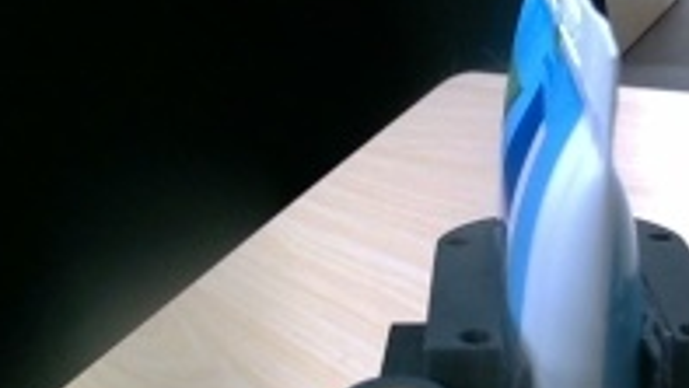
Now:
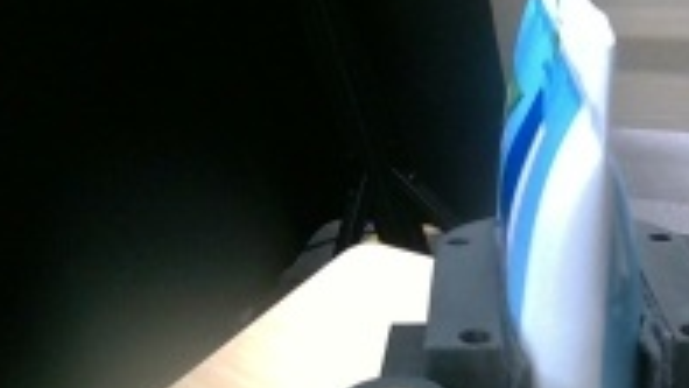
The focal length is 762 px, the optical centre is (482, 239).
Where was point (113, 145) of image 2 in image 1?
[213, 33]
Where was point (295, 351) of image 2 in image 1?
[402, 167]
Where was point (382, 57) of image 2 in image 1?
out of view
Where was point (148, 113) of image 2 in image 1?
[243, 1]
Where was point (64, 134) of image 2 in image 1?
[167, 24]
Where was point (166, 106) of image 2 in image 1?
out of view
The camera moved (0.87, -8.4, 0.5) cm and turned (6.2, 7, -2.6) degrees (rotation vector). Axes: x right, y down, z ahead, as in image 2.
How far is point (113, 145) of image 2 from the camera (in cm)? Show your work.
Match in image 1: (213, 33)
Lens distortion: small
Corrected for the turn = (213, 33) rotated by (-6.2, -7, 2.6) degrees = (119, 97)
Parallax in y = 97 - 145 = -48 px
Pixels from centre = 97 - 239 = -142 px
Depth = (focal length * move down - pixels from centre * move ahead) / parallax = (762 * (-8.4) - (-142) * 0.5) / (-48) = (-6400.8 - (-71)) / (-48) = -6329.8 / (-48) = 131.9 cm
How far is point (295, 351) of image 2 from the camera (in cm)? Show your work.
Match in image 1: (402, 167)
Lens distortion: small
Corrected for the turn = (402, 167) rotated by (-6.2, -7, 2.6) degrees = (308, 243)
Parallax in y = 243 - 351 = -108 px
Pixels from centre = 243 - 239 = 4 px
Depth = (focal length * move down - pixels from centre * move ahead) / parallax = (762 * (-8.4) - 4 * 0.5) / (-108) = (-6400.8 - 2) / (-108) = -6402.8 / (-108) = 59.3 cm
